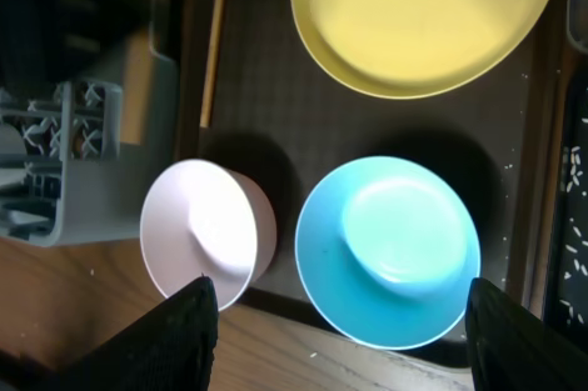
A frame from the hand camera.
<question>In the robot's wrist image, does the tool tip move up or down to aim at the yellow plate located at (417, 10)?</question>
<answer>In my own camera frame, to point at the yellow plate located at (417, 10) I have to go up.</answer>
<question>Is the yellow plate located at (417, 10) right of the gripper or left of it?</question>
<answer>Horizontally, the yellow plate located at (417, 10) is offset from the gripper to the right.</answer>
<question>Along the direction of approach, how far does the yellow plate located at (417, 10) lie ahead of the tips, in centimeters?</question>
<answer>Looking down the gripper's axis, the fingertips are behind the yellow plate located at (417, 10) by 23.6cm.</answer>
